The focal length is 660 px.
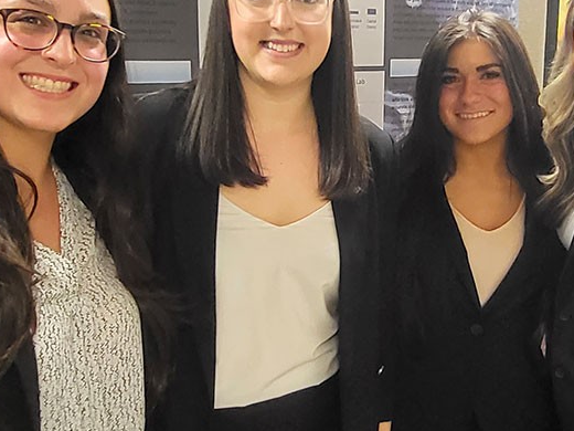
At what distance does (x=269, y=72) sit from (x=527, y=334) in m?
0.83

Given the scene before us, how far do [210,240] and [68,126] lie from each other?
308 millimetres

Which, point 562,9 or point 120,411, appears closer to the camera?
point 120,411

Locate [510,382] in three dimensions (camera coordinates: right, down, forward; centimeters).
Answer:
(48, 35, 148)

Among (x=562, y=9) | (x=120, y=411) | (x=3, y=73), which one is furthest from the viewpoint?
(x=562, y=9)

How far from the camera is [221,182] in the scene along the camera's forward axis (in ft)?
3.84

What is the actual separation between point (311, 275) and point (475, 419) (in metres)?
0.55

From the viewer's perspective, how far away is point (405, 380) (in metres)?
1.52

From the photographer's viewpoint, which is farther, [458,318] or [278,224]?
[458,318]

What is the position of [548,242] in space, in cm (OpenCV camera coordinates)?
(57, 6, 150)

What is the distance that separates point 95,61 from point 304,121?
0.46 meters

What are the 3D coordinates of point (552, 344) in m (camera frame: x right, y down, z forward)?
(0.58, 0.28, 1.51)

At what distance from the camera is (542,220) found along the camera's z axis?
58.4 inches

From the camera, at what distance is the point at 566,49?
155cm

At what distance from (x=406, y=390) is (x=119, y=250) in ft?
2.55

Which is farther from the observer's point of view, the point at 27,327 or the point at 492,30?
the point at 492,30

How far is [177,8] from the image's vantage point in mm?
1428

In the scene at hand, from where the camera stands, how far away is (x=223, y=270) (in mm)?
1187

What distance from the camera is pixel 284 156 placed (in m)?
1.24

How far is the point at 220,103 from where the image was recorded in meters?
1.17

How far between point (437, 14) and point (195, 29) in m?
0.76

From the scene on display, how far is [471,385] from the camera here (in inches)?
57.5

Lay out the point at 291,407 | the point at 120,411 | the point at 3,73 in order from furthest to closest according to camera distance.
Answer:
the point at 291,407 → the point at 120,411 → the point at 3,73
